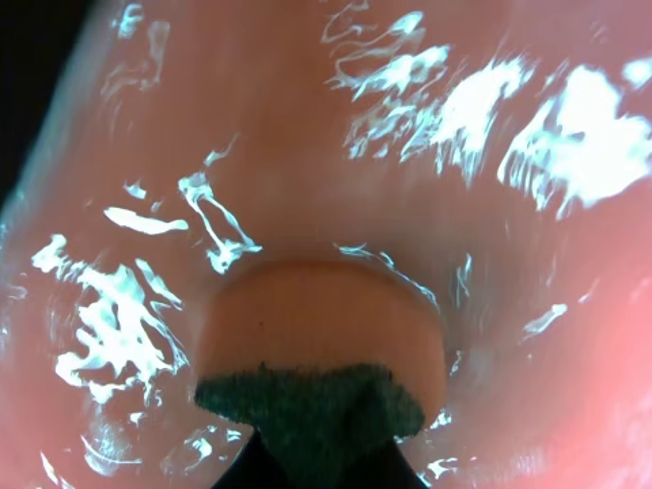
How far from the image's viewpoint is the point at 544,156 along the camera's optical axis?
78 mm

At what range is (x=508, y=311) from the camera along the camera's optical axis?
0.089 meters

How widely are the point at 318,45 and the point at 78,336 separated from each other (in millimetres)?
75

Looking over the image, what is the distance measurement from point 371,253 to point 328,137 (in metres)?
0.024

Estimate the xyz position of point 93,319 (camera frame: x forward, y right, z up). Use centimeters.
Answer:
(9.0, -4.8, -1.6)

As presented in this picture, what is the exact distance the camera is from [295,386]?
76mm

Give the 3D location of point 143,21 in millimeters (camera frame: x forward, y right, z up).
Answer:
(69, -29, 35)

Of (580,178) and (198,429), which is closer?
(580,178)

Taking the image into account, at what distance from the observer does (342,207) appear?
0.269 ft

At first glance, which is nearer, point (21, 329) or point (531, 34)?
point (531, 34)

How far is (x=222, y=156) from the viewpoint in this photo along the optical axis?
0.078m

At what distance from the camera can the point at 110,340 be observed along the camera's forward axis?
0.303ft

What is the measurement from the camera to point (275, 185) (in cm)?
8.0

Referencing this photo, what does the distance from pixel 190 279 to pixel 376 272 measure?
37 millimetres

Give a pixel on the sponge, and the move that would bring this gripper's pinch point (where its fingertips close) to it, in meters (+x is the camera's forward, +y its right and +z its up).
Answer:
(318, 356), offset (-0.017, 0.001, 0.014)

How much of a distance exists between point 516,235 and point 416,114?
0.099 ft

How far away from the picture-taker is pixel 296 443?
67 mm
